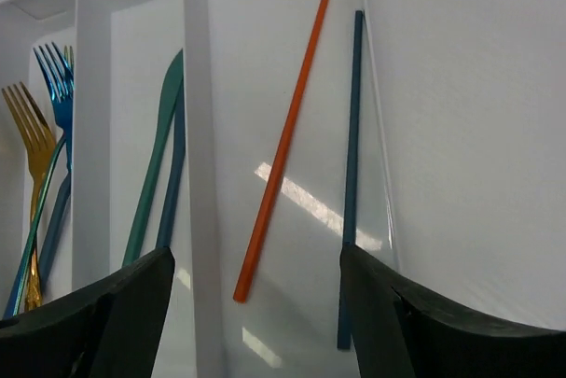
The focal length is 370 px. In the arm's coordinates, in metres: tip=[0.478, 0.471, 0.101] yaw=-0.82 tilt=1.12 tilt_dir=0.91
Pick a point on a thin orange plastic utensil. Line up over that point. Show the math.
Thin orange plastic utensil: pixel (269, 202)
Spot straight below the gripper: (293, 262)
Offset right in the picture ≈ -0.012 m
Offset up in the picture ≈ 0.033 m
Picture right, in the arm's axes = (cos(yaw), sin(yaw)) = (cos(-0.82), sin(-0.82)) = (0.682, -0.731)
Picture up, in the arm's axes = (-sin(yaw), cos(yaw)) = (0.731, 0.682)
Move = offset right * picture right + offset up * picture up = -0.012 * (0.682, -0.731) + 0.033 * (0.731, 0.682) = (0.016, 0.031) m
New position = tip + move = (0.478, 0.471) + (0.016, 0.031) = (0.494, 0.502) m
Distance to move = sqrt(0.016^2 + 0.031^2) = 0.035 m
Lined up already (within 0.02 m)? 0.035 >= 0.02, so no
